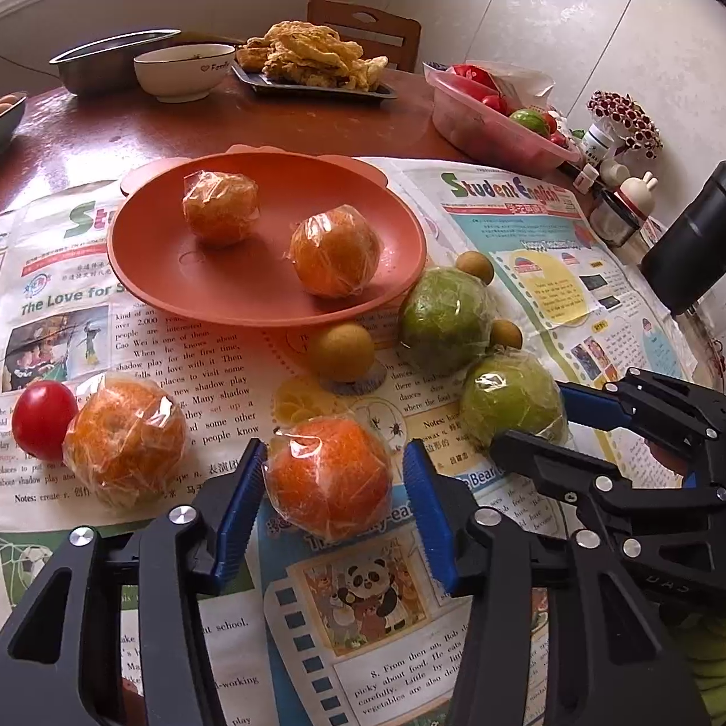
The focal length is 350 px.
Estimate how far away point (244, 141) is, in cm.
24.2
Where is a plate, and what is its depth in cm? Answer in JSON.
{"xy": [150, 257], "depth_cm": 14.4}
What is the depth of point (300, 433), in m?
0.11
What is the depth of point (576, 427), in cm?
16.9
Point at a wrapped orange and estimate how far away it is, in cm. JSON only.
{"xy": [328, 477], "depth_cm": 9.2}
